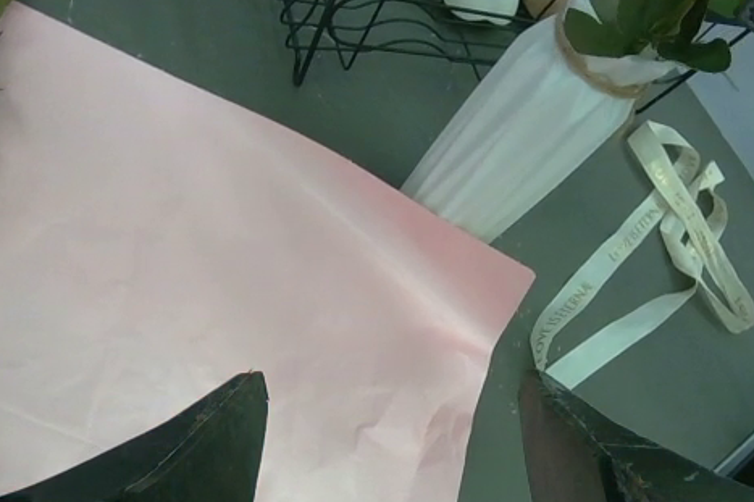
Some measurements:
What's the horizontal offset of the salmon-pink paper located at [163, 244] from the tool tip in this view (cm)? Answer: Left: 16 centimeters.
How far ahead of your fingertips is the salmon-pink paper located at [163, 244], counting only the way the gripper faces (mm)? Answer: 227 millimeters.
